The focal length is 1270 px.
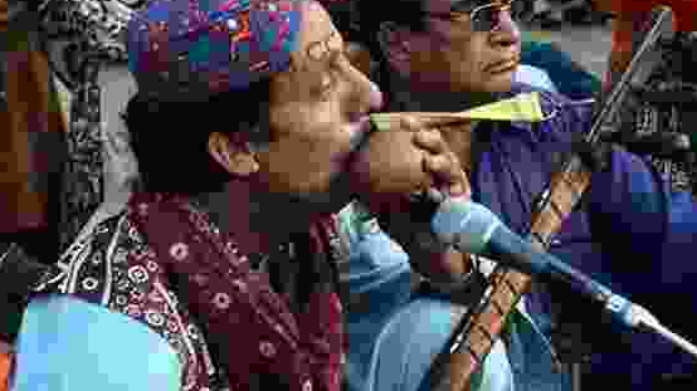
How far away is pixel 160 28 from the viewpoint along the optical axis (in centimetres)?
203

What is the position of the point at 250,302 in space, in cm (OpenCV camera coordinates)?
(-16, 17, 205)

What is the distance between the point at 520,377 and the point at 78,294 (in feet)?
2.96

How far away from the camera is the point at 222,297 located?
203 centimetres

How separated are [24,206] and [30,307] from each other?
2985 mm

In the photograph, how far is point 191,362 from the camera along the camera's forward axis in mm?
1976

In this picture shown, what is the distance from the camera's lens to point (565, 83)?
387cm

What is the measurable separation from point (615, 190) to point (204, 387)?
147cm

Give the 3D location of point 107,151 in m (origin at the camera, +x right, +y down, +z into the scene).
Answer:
(-0.71, -0.13, 3.76)

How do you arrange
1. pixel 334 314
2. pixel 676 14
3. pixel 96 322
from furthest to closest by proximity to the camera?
pixel 676 14 > pixel 334 314 > pixel 96 322

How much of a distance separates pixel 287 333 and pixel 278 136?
12.9 inches

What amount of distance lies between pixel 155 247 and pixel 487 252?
56cm

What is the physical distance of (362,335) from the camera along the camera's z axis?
2.59m

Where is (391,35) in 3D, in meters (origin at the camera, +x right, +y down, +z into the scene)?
(0.11, -0.42, 3.32)

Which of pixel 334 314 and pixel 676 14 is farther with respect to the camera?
pixel 676 14

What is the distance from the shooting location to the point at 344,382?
2.50m

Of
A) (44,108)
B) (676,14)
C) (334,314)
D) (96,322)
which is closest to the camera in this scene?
(96,322)

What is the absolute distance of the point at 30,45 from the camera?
461cm

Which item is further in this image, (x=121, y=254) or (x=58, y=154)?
(x=58, y=154)

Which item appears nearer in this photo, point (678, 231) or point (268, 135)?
point (268, 135)

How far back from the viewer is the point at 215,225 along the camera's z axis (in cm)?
212

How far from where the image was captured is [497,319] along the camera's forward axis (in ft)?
7.02

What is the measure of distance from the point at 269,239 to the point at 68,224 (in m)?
2.17
